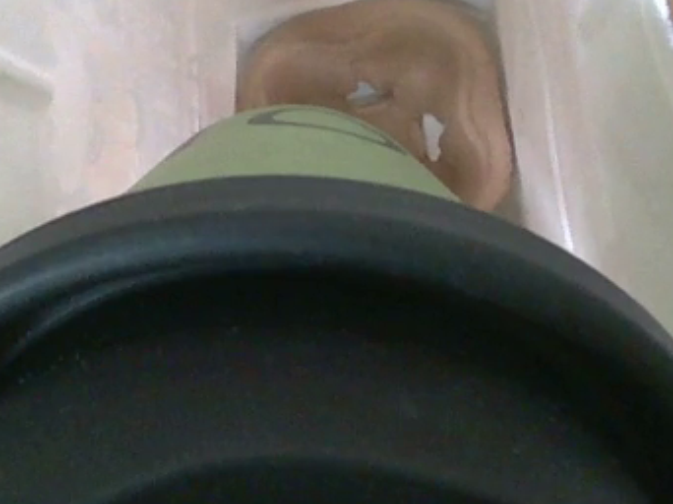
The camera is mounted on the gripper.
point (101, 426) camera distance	5 centimeters.
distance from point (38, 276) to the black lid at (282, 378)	2 centimeters.
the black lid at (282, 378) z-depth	5 centimeters.
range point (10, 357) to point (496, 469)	4 centimeters.
